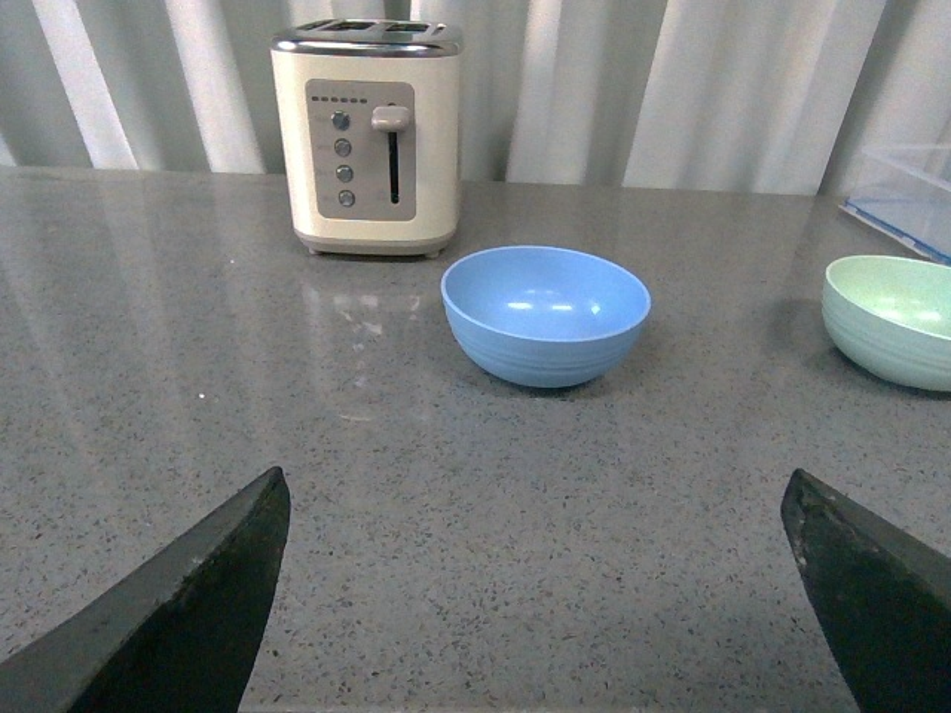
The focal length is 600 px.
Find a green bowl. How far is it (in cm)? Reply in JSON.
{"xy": [907, 300], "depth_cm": 45.2}
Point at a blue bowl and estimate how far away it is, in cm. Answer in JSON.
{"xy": [546, 318], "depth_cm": 44.7}
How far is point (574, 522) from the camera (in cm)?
29.0
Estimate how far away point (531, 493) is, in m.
0.306
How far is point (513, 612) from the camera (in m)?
0.248
